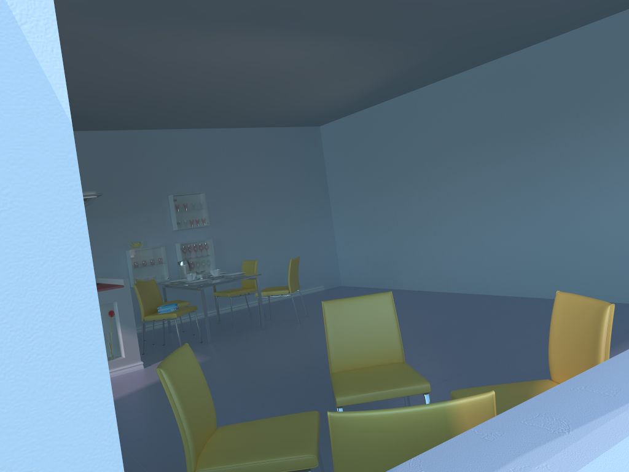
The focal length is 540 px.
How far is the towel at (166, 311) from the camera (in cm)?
546.0
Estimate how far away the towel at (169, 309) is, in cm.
546.1
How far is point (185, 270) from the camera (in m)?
6.393
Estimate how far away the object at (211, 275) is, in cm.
645.3
